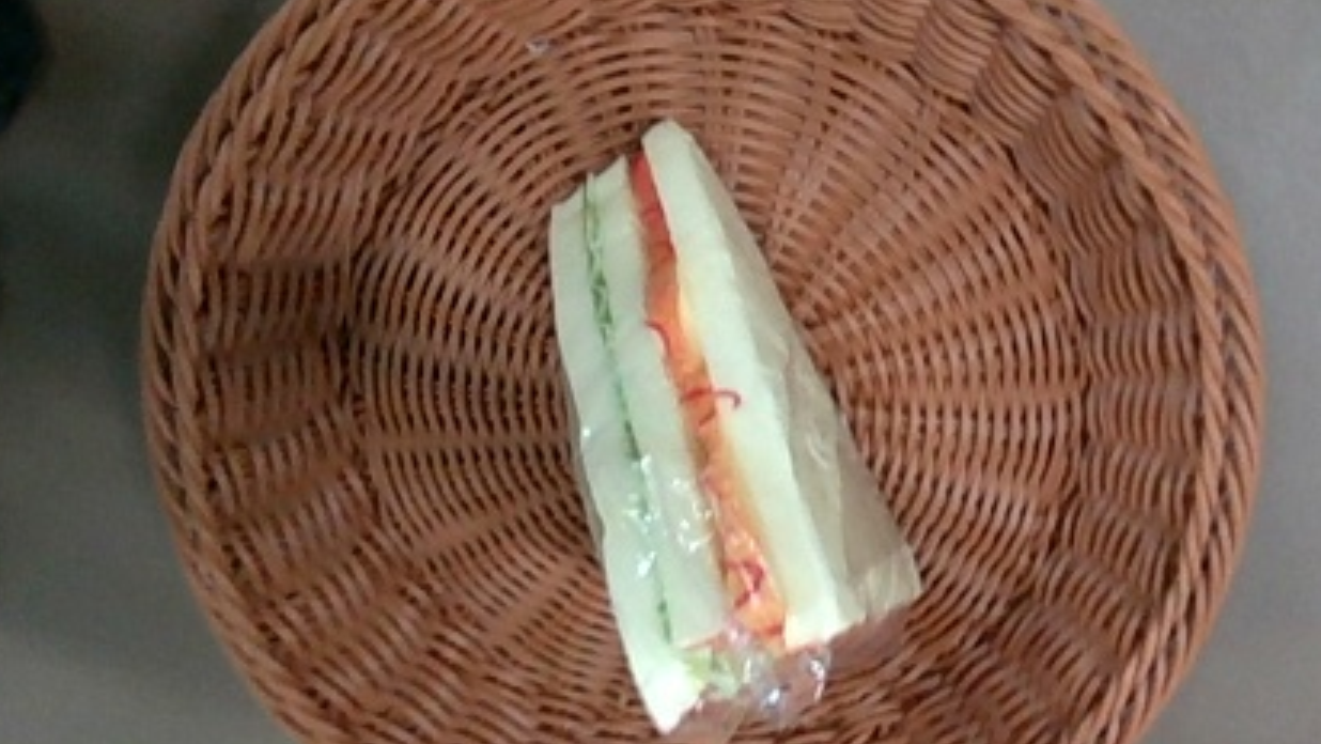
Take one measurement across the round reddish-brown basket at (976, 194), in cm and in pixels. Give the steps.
Actual size: about 28.7 cm
Edge pixels: (145, 378), (1258, 378)
Apparent size = 1258 - 145 = 1113 px
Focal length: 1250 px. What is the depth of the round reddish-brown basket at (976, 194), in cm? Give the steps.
Depth = focal length * actual size / apparent size = 1250 * 28.7 / 1113 = 32.2 cm
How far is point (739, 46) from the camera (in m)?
0.34
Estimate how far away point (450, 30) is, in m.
0.32
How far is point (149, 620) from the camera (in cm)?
40.6
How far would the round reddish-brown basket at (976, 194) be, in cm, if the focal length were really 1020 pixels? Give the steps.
Depth = focal length * actual size / apparent size = 1020 * 28.7 / 1113 = 26.3 cm
